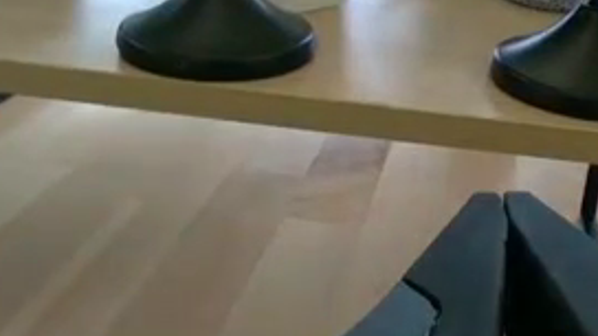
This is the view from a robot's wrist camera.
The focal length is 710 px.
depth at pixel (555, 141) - 0.215 metres
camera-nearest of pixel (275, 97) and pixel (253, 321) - pixel (275, 97)
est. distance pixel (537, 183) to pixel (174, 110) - 0.321 metres
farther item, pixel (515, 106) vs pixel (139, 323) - pixel (139, 323)
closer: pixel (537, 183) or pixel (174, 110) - pixel (174, 110)
